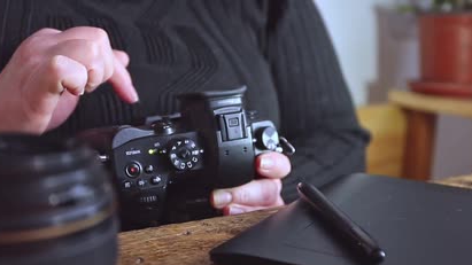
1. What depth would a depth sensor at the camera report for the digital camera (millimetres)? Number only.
820
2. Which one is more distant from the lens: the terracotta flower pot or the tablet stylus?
terracotta flower pot
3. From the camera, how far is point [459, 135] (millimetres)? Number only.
1896
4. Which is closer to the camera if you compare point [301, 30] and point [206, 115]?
point [206, 115]
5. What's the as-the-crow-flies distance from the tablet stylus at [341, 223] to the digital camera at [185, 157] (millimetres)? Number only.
154
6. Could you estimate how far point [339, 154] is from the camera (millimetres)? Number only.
1157
